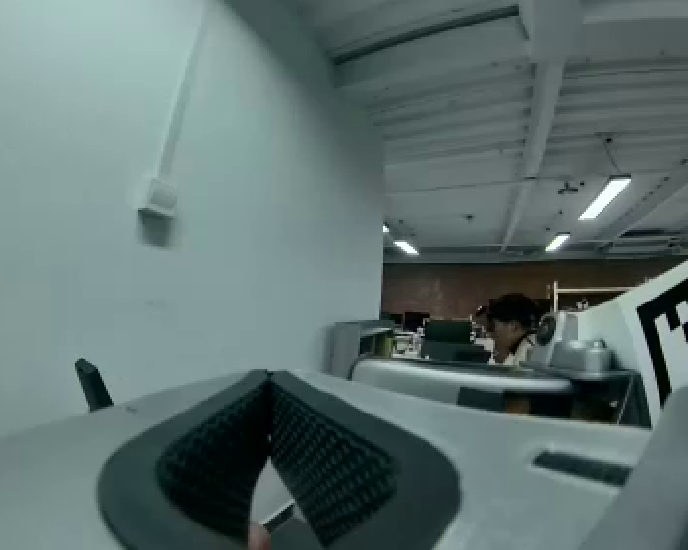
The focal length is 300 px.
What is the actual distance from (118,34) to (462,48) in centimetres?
163.5

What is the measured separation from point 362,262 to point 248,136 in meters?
1.21

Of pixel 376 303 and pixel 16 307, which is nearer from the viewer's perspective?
pixel 16 307

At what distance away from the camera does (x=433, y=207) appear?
4253 millimetres

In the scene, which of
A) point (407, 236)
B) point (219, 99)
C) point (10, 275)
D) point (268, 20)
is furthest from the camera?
point (407, 236)

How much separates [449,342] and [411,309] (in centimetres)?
207.0

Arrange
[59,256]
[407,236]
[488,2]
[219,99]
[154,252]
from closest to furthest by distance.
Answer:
[59,256] < [154,252] < [219,99] < [488,2] < [407,236]

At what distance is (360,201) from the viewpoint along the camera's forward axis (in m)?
1.97

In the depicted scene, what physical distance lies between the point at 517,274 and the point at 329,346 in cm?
547.2

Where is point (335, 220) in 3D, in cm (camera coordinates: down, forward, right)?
(-29.1, 159.2, -4.3)

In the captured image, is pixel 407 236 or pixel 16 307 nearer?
pixel 16 307

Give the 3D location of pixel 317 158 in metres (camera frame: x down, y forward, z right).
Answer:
(-0.585, 1.411, -0.119)

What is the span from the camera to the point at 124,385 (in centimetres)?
57.7

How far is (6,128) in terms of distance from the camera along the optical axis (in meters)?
0.29

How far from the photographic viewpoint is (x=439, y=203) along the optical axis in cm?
411.2

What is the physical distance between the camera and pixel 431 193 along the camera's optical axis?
12.372ft

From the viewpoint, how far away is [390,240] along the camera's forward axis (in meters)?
4.79

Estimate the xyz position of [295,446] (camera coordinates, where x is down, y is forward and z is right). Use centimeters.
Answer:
(5.9, 9.5, -1.4)

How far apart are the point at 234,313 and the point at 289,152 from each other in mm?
716

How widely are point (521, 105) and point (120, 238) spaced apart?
8.733 ft

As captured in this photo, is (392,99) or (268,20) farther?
(392,99)

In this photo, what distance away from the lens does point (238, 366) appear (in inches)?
37.29

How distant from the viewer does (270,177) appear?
3.478ft
